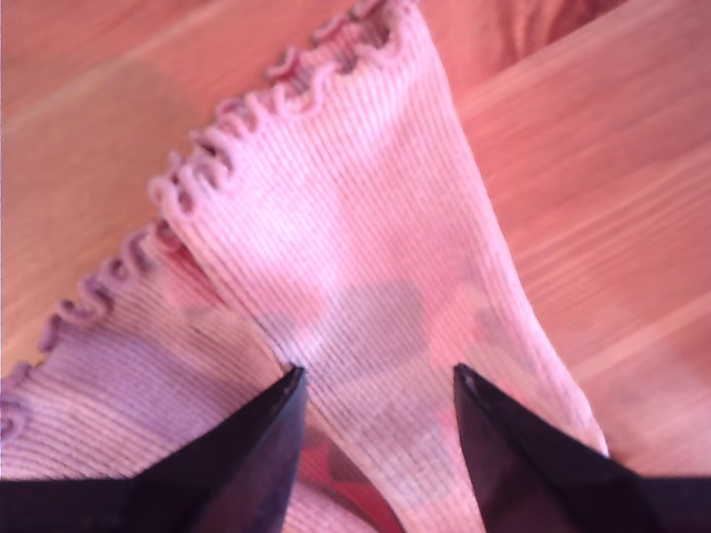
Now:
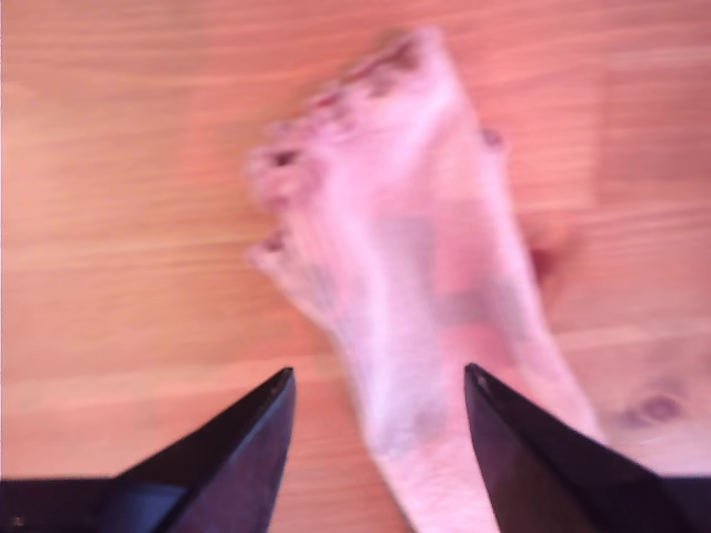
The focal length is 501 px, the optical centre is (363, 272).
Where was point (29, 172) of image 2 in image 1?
out of view
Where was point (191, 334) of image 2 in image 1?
out of view
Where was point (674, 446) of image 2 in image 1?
hidden
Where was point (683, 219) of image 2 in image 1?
[545, 281]
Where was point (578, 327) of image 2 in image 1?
hidden
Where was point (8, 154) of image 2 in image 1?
out of view
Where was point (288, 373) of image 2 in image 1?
on the gripper
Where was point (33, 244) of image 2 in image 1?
out of view
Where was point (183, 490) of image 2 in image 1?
on the gripper
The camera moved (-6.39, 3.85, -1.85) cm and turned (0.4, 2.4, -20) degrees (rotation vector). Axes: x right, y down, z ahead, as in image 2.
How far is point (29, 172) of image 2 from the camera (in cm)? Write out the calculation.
In image 1: out of view, so can't triangulate
Depth by eye ~ 14.7 cm
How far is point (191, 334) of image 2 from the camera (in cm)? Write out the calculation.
In image 1: out of view, so can't triangulate
Depth by eye ~ 16.8 cm
